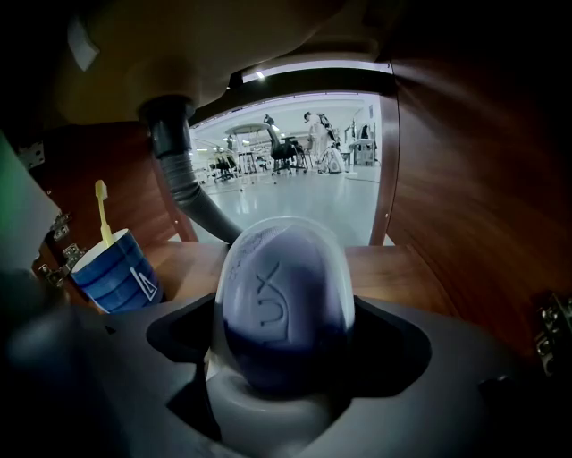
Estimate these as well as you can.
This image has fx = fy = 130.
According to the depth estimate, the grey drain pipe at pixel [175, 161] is 0.10m from the camera.
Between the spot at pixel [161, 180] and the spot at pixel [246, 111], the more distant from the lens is the spot at pixel [246, 111].
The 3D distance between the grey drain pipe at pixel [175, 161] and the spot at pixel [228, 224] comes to 0.11m.
